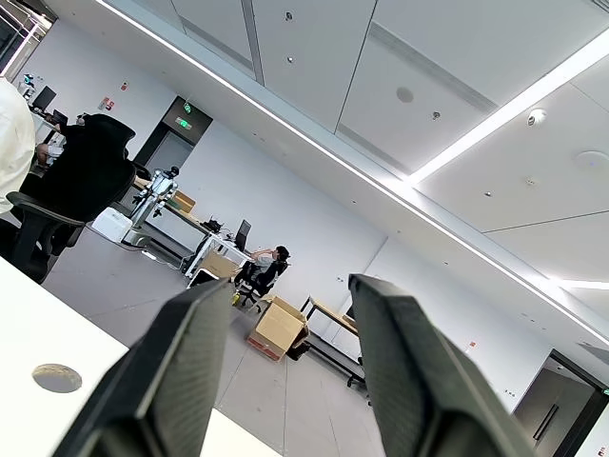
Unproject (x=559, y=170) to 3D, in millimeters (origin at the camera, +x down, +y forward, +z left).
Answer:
(-551, 1976, -1774)

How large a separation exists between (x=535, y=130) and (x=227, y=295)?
2.44 m

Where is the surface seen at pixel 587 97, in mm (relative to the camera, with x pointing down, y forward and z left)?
(-814, 1500, -1516)

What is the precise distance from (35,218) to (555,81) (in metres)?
2.44

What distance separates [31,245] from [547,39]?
2372mm

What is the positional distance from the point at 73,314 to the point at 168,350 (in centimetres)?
49.5

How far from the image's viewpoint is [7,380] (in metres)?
0.28

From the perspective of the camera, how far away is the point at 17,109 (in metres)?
0.92

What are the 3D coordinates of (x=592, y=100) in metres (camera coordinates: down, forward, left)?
(-0.798, 1.496, -1.538)

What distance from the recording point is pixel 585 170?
6.092 ft

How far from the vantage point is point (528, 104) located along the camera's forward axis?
1.72 meters

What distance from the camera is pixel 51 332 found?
0.37 meters

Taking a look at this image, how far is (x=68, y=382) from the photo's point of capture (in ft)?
1.06

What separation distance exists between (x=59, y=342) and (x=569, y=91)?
231.3 cm

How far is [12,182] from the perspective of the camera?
3.122 feet

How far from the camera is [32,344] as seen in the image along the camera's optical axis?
0.34 meters

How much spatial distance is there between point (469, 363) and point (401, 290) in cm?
2.4

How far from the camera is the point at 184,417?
63mm
